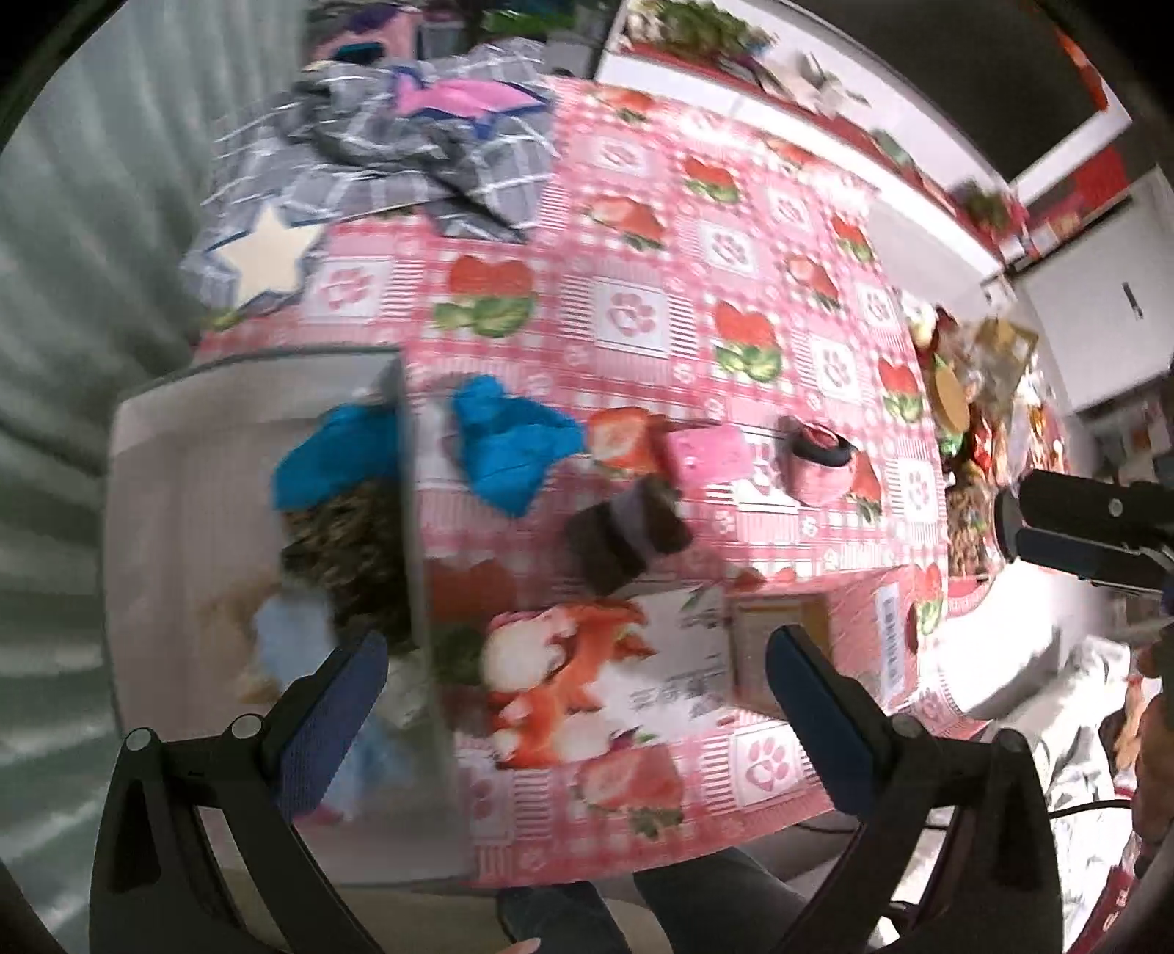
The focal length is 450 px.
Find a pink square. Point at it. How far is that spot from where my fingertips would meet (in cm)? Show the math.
Where the fingertips would meet: pixel (575, 618), depth ≈ 13.1 cm
Pink square: pixel (709, 456), depth ≈ 33.1 cm
Forward = object depth - fingertip depth = 33.1 - 13.1 = 20.0 cm
Right of the fingertips ≈ 10.1 cm
Down from the fingertips ≈ -6.8 cm
Total distance = √(forward² + right² + down²) = √(20.0² + 10.1² + (-6.8)²) = 23.4 cm
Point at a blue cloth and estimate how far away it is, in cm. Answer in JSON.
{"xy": [330, 461], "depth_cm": 23.6}
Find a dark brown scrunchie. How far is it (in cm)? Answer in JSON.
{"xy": [623, 528], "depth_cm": 27.5}
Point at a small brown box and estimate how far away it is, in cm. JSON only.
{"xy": [752, 624], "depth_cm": 24.2}
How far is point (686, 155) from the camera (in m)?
0.446
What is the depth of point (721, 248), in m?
0.416
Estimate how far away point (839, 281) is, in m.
0.459
